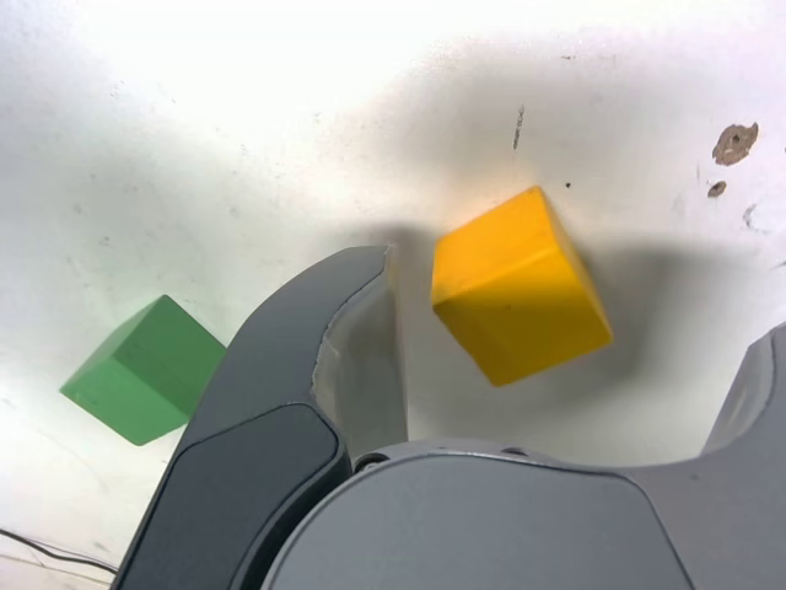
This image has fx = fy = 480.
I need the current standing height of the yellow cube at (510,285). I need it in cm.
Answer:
roughly 3.9 centimeters
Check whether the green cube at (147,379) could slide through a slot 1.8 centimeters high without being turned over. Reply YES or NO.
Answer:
NO
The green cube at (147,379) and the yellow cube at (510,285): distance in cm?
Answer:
roughly 13.8 centimeters
